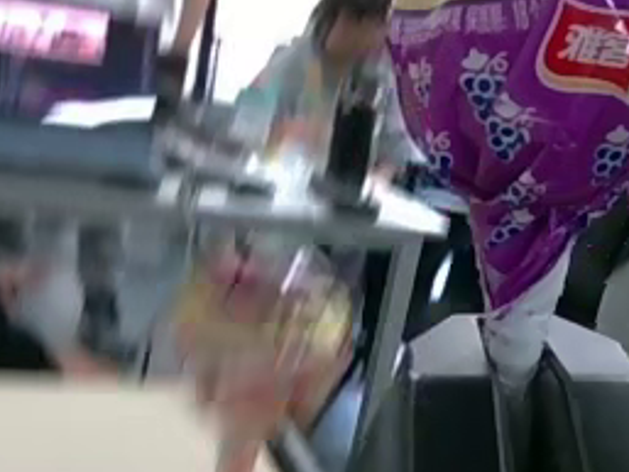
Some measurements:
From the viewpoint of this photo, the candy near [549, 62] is 8.7 centimeters away.
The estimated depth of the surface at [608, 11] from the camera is 8.7 centimeters.
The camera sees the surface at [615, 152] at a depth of 8.8 centimeters.
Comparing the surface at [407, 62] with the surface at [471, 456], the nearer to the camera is the surface at [471, 456].
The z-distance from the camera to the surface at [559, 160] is 8.8 centimeters.
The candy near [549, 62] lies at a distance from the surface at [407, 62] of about 1.5 centimeters.
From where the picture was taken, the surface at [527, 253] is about 9.0 centimeters away.
